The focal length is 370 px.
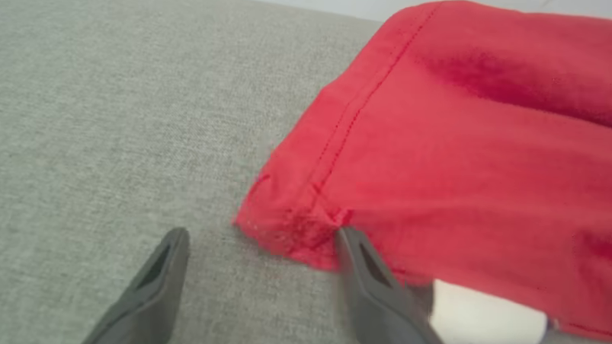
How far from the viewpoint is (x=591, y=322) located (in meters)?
0.103

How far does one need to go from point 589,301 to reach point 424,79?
11.1cm

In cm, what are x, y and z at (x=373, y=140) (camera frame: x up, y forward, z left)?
(1.1, 14.0, -2.3)

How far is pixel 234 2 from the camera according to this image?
0.838 feet

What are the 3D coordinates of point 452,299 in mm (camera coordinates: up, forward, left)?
(-33, 95, -37)

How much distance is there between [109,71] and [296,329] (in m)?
0.139

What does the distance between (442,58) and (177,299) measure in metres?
0.159

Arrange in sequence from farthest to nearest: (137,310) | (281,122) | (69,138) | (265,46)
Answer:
(265,46) → (281,122) → (69,138) → (137,310)

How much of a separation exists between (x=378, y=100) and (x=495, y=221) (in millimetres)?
71

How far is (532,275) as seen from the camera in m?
0.104

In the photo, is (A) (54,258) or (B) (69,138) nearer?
(A) (54,258)

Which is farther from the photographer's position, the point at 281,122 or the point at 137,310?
the point at 281,122

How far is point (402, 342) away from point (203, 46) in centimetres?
17.1

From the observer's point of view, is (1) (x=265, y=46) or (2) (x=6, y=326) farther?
(1) (x=265, y=46)

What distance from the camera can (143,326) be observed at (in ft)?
0.234

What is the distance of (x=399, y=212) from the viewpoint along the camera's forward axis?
0.364 feet

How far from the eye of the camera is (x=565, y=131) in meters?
0.153

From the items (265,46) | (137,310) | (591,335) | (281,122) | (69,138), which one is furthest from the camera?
(265,46)

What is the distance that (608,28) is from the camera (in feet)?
0.604

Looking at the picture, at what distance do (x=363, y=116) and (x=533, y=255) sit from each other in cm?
7.4

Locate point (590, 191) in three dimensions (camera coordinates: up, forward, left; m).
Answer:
(-0.007, 0.128, -0.091)

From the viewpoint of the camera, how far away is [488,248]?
10.6 cm

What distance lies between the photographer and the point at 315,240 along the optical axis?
10.6 centimetres
